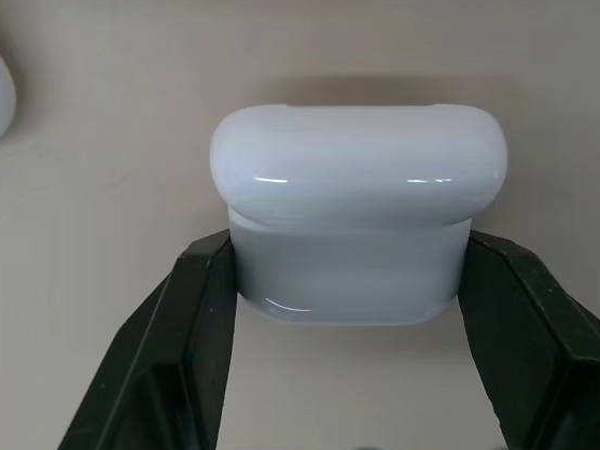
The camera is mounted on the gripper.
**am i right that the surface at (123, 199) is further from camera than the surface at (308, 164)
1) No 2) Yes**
2

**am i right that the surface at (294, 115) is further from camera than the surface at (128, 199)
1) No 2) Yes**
1

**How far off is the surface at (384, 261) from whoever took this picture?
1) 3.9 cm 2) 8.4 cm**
2

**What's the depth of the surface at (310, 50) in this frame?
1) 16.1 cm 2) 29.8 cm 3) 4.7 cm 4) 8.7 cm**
4

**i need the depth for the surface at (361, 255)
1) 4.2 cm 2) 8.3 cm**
2

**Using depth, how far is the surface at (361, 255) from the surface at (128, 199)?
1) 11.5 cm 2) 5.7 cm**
2

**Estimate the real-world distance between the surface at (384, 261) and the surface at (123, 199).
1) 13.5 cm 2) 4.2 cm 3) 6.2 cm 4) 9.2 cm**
3

